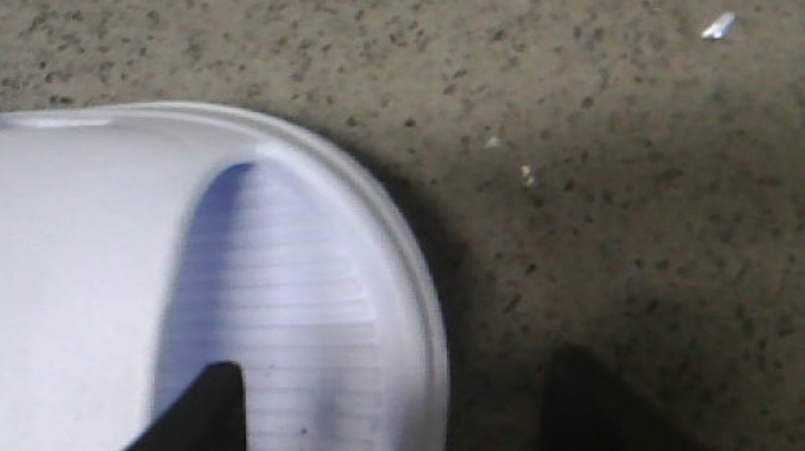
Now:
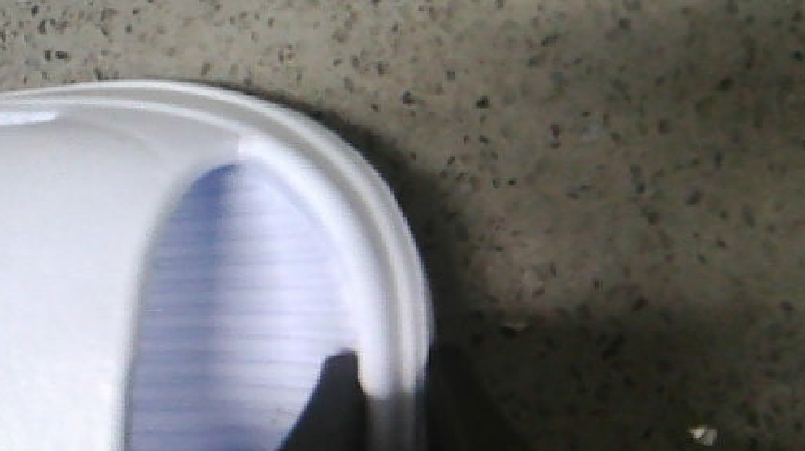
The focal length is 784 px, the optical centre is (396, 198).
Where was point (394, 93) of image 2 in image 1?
[340, 119]
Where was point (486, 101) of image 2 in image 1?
[412, 122]
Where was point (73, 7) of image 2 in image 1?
[76, 61]
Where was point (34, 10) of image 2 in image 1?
[42, 64]
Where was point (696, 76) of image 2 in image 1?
[570, 97]
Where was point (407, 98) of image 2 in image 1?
[351, 122]
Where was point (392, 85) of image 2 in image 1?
[339, 113]
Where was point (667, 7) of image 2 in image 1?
[546, 48]
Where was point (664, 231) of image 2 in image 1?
[551, 213]
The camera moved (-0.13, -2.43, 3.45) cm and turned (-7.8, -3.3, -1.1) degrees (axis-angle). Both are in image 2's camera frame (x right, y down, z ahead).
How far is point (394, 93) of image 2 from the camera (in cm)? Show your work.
In image 1: (340, 119)
Lens distortion: small
With the camera's turn undone = (340, 119) rotated by (7.8, 3.3, 1.1) degrees = (387, 9)
Parallax in y = 9 - 93 = -84 px
Pixels from centre = 9 - 198 = -189 px
Depth = (focal length * move down - pixels from centre * move ahead) / parallax = (784 * (-2.43) - (-189) * 3.45) / (-84) = (-1905.12 - (-652.05)) / (-84) = -1253.07 / (-84) = 14.9 cm
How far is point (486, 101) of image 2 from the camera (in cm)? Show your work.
In image 1: (412, 122)
Lens distortion: small
With the camera's turn undone = (412, 122) rotated by (7.8, 3.3, 1.1) degrees = (461, 12)
Parallax in y = 12 - 101 = -89 px
Pixels from centre = 12 - 198 = -186 px
Depth = (focal length * move down - pixels from centre * move ahead) / parallax = (784 * (-2.43) - (-186) * 3.45) / (-89) = (-1905.12 - (-641.7)) / (-89) = -1263.42 / (-89) = 14.2 cm
